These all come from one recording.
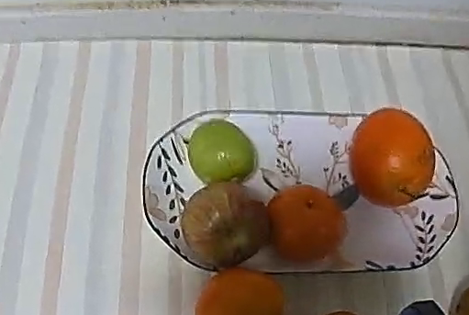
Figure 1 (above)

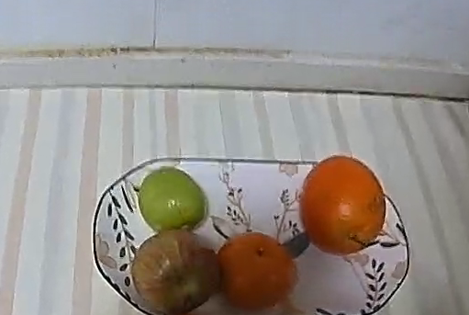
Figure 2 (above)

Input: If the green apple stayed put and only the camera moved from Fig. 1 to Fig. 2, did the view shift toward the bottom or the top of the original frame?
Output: the top
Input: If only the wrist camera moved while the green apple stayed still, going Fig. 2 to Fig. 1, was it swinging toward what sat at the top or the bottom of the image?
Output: the bottom
